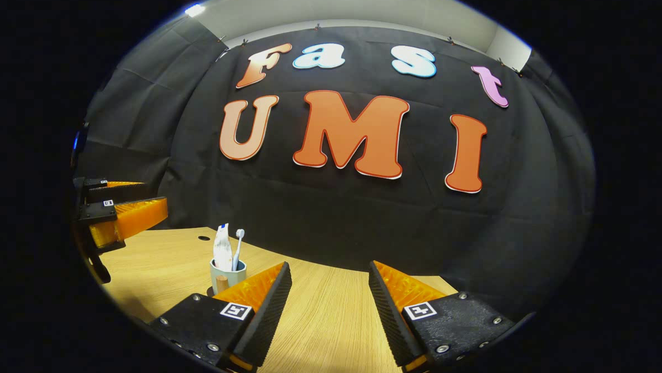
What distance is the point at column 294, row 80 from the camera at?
around 21.2 inches
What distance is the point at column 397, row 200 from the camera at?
around 20.0 inches
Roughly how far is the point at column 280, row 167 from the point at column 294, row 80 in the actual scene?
around 14.7 inches
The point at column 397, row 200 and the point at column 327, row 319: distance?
around 16.2 inches
